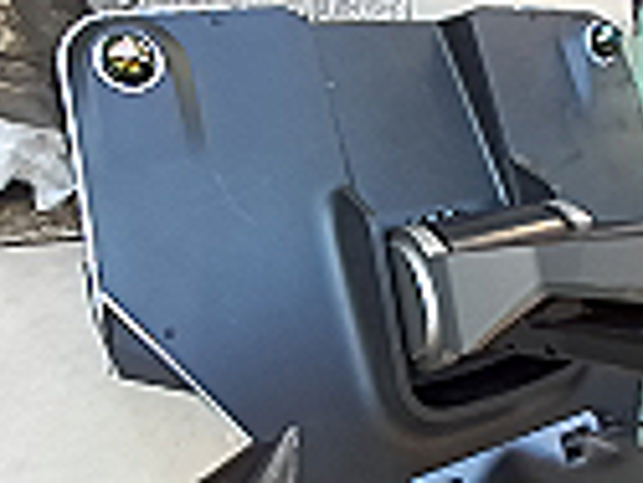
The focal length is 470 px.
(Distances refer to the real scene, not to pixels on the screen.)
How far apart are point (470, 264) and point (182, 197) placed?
255 millimetres

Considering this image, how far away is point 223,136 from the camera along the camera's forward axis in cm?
44.6

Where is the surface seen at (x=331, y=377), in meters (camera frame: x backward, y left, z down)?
(-0.422, -0.010, 0.123)

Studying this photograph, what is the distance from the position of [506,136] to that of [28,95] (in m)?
0.51

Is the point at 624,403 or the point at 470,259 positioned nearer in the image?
the point at 470,259

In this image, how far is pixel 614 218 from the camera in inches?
21.05

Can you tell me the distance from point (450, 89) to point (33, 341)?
64.2 cm

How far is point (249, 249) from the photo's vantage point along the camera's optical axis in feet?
1.41

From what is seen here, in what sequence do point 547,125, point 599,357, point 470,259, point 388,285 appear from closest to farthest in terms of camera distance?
point 599,357
point 470,259
point 388,285
point 547,125

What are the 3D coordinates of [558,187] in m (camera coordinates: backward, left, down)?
(-0.525, -0.277, -0.063)

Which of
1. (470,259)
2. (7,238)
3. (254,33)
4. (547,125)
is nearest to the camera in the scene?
(470,259)

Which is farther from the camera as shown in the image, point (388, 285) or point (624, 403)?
point (624, 403)

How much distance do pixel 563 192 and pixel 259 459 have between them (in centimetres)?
52.7

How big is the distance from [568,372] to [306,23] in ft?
1.49

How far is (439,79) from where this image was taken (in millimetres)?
571

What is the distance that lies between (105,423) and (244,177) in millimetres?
456

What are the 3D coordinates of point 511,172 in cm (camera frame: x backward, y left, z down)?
(-52.6, -22.1, -8.1)

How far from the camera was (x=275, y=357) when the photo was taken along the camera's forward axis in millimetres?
418

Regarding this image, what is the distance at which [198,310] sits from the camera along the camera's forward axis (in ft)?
1.34

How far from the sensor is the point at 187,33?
1.492 ft

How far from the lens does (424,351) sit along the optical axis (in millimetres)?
379

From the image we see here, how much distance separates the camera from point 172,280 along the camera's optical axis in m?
0.41
